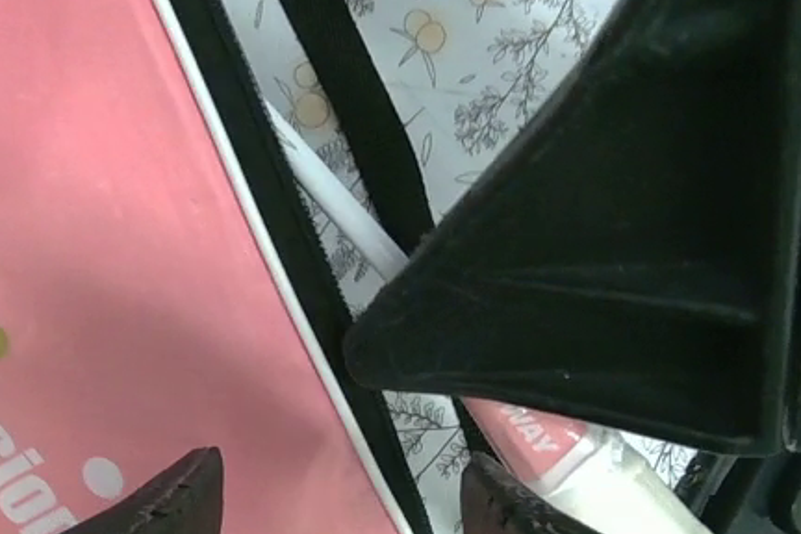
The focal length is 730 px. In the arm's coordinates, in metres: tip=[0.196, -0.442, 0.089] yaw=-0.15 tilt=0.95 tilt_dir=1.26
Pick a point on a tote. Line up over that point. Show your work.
Tote: pixel (45, 280)
Where the gripper would land: (321, 464)
Error right in the image ~ -0.063 m
Error up in the image ~ 0.039 m
Image right, in the arm's axes = (cos(yaw), sin(yaw)) = (cos(-0.15), sin(-0.15)) = (0.989, -0.149)
Image up, in the arm's axes = (-sin(yaw), cos(yaw)) = (0.149, 0.989)
Move = error right * image right + error up * image up = -0.063 * (0.989, -0.149) + 0.039 * (0.149, 0.989) = (-0.056, 0.048) m
Goal = tip + move = (0.196, -0.442) + (-0.056, 0.048) = (0.140, -0.394) m
Distance to move = sqrt((-0.056)**2 + 0.048**2) = 0.074 m
Lined up already (within 0.02 m)? 0.074 >= 0.02, so no
